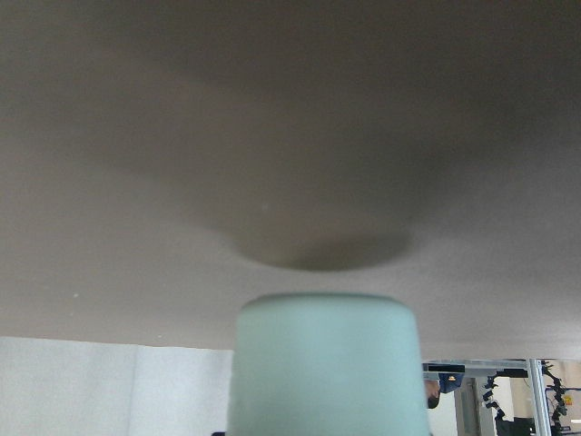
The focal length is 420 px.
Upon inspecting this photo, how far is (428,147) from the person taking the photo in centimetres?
7.0

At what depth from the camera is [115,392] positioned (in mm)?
1228

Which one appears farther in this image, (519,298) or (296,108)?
(519,298)

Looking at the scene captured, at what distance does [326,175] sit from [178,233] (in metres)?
0.057

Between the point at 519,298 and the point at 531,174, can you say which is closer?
the point at 531,174

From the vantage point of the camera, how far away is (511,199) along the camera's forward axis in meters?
0.090

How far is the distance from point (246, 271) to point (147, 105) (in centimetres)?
11.0

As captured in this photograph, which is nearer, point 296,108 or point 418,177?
point 296,108

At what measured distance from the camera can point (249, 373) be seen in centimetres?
9.9

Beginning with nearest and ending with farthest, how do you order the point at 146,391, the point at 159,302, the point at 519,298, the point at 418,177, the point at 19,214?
the point at 418,177 → the point at 19,214 → the point at 519,298 → the point at 159,302 → the point at 146,391

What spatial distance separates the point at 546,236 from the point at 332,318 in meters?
0.064

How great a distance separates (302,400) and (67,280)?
152 millimetres

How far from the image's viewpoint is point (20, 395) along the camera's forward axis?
3.666ft

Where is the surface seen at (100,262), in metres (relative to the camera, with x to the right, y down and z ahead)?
(-0.072, 0.016, 0.160)

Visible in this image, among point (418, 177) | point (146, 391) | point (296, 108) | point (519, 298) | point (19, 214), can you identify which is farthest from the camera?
point (146, 391)

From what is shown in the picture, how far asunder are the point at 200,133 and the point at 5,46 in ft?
0.090

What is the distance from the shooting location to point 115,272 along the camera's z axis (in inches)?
6.97

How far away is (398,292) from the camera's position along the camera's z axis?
19.8 cm

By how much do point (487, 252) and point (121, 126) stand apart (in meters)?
0.110

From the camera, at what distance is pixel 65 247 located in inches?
5.55

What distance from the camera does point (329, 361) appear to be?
0.091 m

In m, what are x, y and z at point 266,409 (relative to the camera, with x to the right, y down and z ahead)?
(-0.005, 0.041, 0.092)

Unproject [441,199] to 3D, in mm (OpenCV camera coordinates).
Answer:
(32, -5, 91)
